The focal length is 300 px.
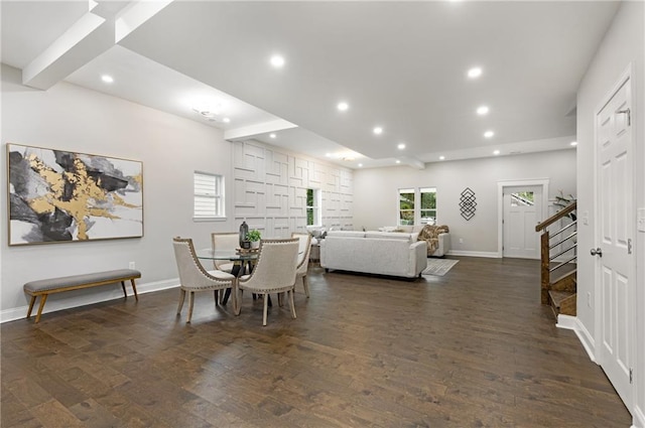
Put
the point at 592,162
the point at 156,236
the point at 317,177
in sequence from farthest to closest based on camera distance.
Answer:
the point at 317,177, the point at 156,236, the point at 592,162

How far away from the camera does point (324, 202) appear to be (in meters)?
9.02

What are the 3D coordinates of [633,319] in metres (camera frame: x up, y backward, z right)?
(-0.59, -1.67, 1.74)

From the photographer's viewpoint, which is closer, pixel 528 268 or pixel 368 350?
pixel 368 350

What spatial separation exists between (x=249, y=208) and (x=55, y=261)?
3.28 m

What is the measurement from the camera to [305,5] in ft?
6.68

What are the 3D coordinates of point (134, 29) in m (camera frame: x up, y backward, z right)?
(1.39, -2.25, -1.42)

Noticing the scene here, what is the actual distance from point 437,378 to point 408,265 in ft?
10.4

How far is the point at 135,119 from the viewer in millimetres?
4531

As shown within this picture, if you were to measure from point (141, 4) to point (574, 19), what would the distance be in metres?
3.15

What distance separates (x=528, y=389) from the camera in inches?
78.0

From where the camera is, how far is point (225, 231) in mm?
5863

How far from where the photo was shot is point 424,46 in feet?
8.29

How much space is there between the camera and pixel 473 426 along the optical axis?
5.33 feet

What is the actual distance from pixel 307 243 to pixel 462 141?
3632 millimetres

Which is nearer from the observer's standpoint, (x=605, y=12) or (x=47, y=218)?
(x=605, y=12)

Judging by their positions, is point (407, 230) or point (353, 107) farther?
point (407, 230)

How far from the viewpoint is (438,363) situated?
2.35m

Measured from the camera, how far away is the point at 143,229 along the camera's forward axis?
4613mm

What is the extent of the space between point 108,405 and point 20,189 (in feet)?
9.97

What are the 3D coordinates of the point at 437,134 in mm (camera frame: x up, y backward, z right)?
(1396, -5219, 2023)

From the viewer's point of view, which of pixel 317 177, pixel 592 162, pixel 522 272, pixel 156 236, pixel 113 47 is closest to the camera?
pixel 592 162

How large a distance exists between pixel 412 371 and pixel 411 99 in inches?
118
